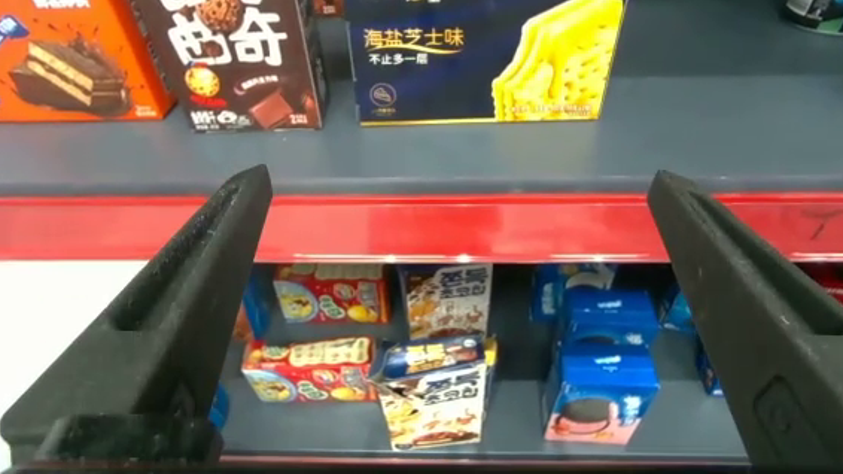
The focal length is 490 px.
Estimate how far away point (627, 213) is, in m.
0.283
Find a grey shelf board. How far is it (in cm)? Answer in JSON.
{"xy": [751, 108], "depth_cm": 35.0}
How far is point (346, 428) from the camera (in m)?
0.567
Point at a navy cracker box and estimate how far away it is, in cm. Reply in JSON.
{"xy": [486, 17], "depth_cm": 28.2}
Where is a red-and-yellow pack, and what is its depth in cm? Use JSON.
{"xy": [49, 61], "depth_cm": 31.0}
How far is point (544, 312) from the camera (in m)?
0.649
